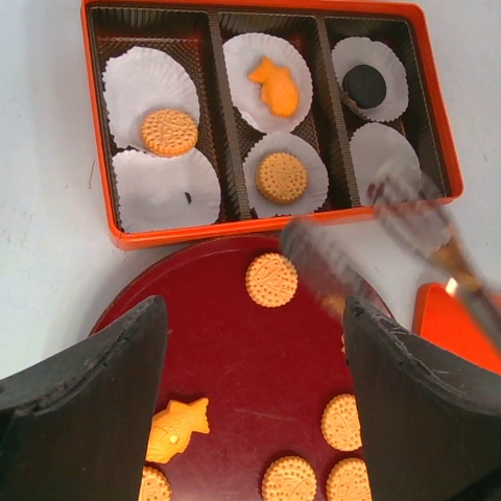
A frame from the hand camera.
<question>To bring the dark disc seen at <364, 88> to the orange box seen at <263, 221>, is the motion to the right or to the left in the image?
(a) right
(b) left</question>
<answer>b</answer>
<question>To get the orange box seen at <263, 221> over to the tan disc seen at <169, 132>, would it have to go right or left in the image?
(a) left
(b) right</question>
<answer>a</answer>
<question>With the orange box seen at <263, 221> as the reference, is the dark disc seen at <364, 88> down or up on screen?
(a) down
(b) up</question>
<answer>b</answer>
